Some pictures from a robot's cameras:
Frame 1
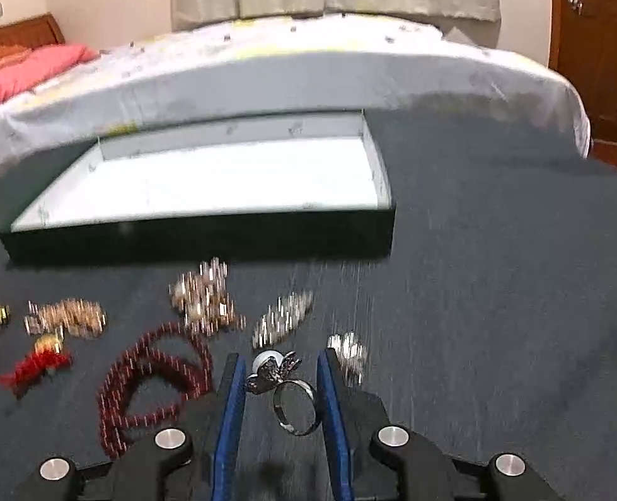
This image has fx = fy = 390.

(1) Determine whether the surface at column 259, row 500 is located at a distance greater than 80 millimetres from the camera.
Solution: Yes.
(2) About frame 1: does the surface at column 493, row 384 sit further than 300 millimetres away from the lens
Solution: No.
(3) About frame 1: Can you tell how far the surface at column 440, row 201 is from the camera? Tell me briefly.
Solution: Looks like 304 millimetres.
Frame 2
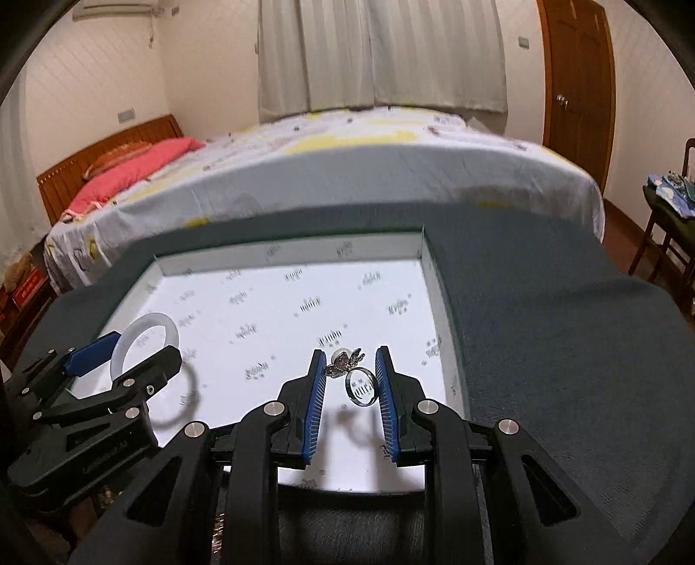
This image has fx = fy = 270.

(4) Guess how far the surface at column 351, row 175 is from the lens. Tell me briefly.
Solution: It's roughly 404 millimetres from the lens.
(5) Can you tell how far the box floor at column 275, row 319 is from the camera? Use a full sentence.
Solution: The box floor at column 275, row 319 sits about 213 millimetres away.
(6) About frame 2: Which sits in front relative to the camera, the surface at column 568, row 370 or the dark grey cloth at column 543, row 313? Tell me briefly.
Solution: the surface at column 568, row 370
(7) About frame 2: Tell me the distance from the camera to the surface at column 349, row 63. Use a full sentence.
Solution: The camera is 1197 millimetres from the surface at column 349, row 63.
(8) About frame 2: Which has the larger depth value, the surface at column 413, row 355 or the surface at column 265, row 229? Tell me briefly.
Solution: The surface at column 265, row 229 is more distant.
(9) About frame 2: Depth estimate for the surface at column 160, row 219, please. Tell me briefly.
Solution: Somewhere near 491 millimetres.
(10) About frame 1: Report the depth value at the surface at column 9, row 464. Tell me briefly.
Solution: Approximately 131 millimetres.
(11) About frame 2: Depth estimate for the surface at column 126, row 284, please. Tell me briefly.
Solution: About 296 millimetres.
